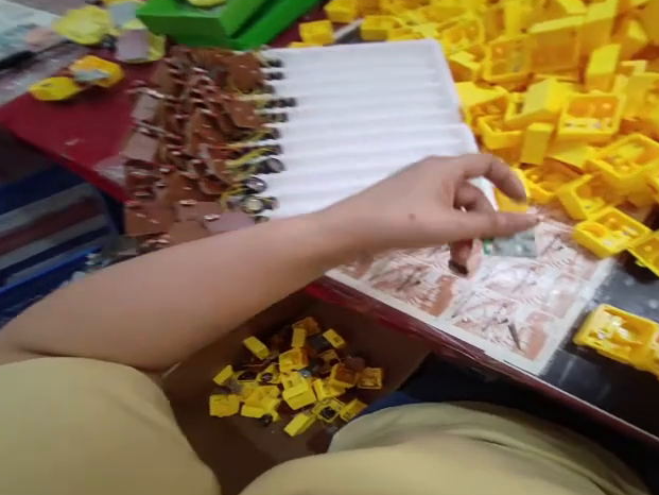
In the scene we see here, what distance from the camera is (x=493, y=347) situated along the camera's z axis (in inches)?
9.67

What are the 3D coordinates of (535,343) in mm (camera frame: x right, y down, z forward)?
(165, 103, 237)

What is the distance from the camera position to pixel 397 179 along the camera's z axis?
0.178m

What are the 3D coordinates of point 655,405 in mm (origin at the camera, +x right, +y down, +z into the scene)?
(237, 154, 191)

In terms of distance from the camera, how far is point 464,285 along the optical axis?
28.2cm

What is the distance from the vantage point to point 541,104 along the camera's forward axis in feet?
0.931

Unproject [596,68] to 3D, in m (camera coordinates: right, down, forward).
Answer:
(0.236, -0.211, 0.277)

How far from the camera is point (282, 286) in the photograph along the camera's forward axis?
0.215 m

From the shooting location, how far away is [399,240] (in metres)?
0.175

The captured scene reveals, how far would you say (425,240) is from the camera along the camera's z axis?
17.5 centimetres

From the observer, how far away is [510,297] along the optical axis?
26.4cm

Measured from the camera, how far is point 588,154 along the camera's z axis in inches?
10.40

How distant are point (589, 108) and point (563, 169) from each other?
7.0cm
